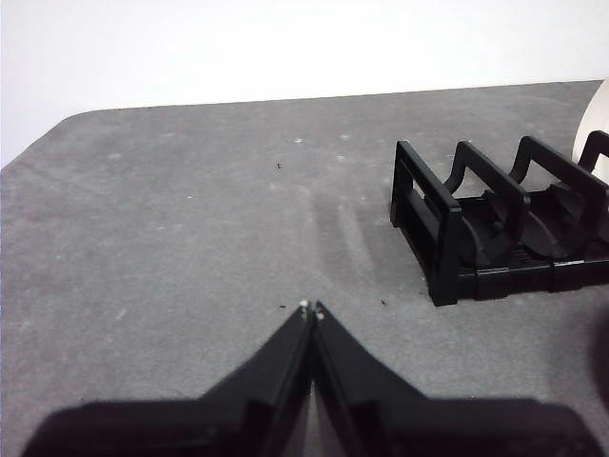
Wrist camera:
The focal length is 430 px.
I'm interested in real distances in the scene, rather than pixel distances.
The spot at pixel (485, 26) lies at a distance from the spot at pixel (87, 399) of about 76.7 cm.
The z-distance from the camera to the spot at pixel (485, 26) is 72.2 cm.
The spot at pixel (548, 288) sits 31.2 cm from the camera.
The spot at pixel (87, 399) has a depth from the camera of 24.6 cm.
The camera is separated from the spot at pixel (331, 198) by 43.9 cm.
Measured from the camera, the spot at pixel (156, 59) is 70.1 cm away.
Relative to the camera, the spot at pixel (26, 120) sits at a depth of 72.6 cm.
